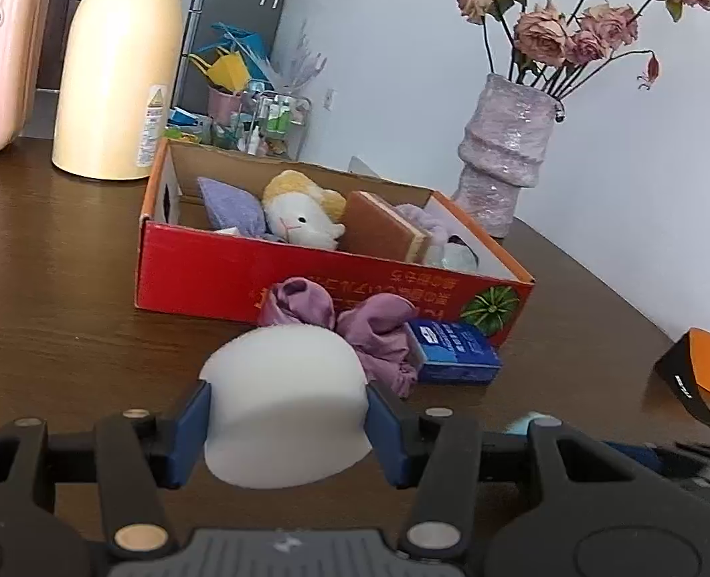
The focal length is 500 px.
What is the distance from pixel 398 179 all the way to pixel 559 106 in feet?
2.641

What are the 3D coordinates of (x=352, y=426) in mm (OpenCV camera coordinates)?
(0, 39, 140)

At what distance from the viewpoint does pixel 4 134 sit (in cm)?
45.9

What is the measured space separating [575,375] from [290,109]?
187.1 cm

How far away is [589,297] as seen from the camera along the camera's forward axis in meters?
0.672

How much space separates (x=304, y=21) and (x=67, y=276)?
8.108ft

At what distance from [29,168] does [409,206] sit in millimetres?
455

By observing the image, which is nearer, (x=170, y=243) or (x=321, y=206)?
(x=170, y=243)

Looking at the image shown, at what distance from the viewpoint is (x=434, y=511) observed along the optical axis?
0.069 metres

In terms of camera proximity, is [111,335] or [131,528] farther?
[111,335]

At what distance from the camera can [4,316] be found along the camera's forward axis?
0.897 ft

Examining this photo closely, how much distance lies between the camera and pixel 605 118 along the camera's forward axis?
30.50 inches

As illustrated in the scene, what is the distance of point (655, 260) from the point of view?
2.256ft

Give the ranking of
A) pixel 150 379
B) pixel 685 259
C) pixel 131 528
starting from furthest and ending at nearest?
pixel 685 259
pixel 150 379
pixel 131 528

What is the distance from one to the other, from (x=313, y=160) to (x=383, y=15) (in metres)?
0.691

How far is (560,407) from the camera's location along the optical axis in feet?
1.296

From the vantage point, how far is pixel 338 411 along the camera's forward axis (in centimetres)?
13.7

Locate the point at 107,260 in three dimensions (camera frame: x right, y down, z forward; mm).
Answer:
(-203, -23, 376)

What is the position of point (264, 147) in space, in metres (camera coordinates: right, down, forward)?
(-0.400, -0.637, 2.172)

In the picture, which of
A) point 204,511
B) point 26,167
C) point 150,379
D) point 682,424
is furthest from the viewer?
point 26,167

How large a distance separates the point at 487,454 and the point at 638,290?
75.3 centimetres

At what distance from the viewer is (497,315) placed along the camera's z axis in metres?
0.429

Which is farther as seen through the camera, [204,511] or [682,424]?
[682,424]
